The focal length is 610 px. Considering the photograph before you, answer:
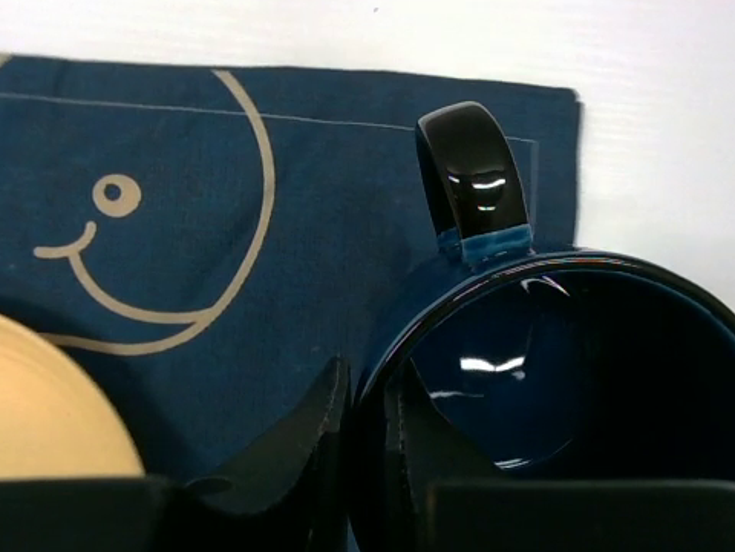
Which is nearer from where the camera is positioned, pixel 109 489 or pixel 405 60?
pixel 109 489

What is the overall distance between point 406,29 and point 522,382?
165 mm

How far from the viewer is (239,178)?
0.260 meters

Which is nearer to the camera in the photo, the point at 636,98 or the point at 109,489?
the point at 109,489

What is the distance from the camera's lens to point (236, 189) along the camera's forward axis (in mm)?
260

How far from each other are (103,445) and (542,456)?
176mm

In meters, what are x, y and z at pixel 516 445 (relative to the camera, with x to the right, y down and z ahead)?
(0.045, 0.051, 0.179)

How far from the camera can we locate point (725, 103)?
0.259 meters

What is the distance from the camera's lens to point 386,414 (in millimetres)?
103

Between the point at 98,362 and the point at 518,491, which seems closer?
the point at 518,491

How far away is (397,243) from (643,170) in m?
0.112

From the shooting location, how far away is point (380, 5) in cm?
26.4

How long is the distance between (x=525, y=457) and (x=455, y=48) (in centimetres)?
17.4

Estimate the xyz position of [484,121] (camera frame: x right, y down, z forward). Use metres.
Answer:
(0.026, -0.034, 0.134)

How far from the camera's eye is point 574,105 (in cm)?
25.8

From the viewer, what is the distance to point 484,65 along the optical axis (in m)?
0.261

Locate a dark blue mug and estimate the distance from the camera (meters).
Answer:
(591, 377), 0.171 meters

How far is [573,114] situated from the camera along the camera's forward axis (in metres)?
0.257
